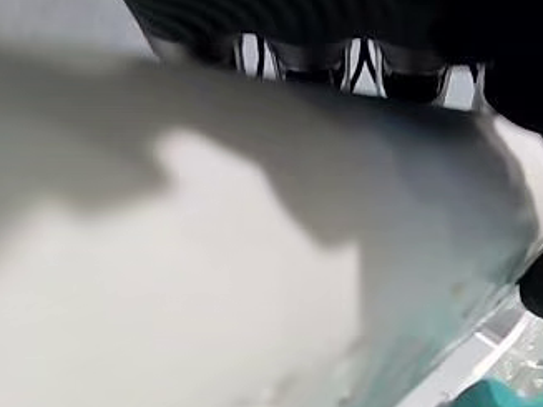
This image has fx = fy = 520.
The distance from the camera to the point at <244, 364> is 6.1 centimetres.
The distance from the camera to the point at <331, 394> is 7.0 centimetres.
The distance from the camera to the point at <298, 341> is 6.4 centimetres.
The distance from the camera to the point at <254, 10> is 7.9 centimetres.
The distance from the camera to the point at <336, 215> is 6.8 centimetres.
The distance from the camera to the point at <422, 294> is 7.6 centimetres.
